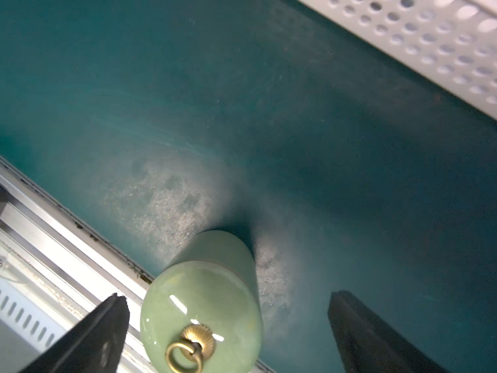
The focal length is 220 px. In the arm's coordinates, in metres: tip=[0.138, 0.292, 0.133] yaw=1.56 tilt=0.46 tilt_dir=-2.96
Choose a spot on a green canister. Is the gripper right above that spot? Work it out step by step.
Green canister: at (203, 304)
Spot straight below the gripper: (239, 270)
Offset right in the picture ≈ -0.021 m
Offset up in the picture ≈ -0.014 m
Picture right, in the arm's axes = (cos(yaw), sin(yaw)) = (cos(1.56), sin(1.56)) = (0.011, 1.000)
Picture up, in the arm's axes = (-sin(yaw), cos(yaw)) = (-1.000, 0.011)
Move = offset right · picture right + offset up · picture up = -0.021 · (0.011, 1.000) + (-0.014) · (-1.000, 0.011) = (0.014, -0.021) m
New position = tip + move = (0.138, 0.292) + (0.014, -0.021) = (0.152, 0.271) m
Length of the move = √(0.014² + (-0.021)²) = 0.025 m
Lined up (within 0.02 m)? 0.025 ≥ 0.02, so no
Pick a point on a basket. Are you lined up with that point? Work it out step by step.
Basket: at (453, 51)
Spot straight below the gripper: (239, 270)
Offset right in the picture ≈ 0.157 m
Offset up in the picture ≈ 0.146 m
Picture right, in the arm's axes = (cos(yaw), sin(yaw)) = (cos(1.56), sin(1.56)) = (0.011, 1.000)
Picture up, in the arm's axes = (-sin(yaw), cos(yaw)) = (-1.000, 0.011)
Move = offset right · picture right + offset up · picture up = 0.157 · (0.011, 1.000) + 0.146 · (-1.000, 0.011) = (-0.144, 0.159) m
New position = tip + move = (0.138, 0.292) + (-0.144, 0.159) = (-0.006, 0.451) m
Length of the move = √((-0.144)² + 0.159²) = 0.215 m
Lined up (within 0.02 m)? 0.215 ≥ 0.02, so no
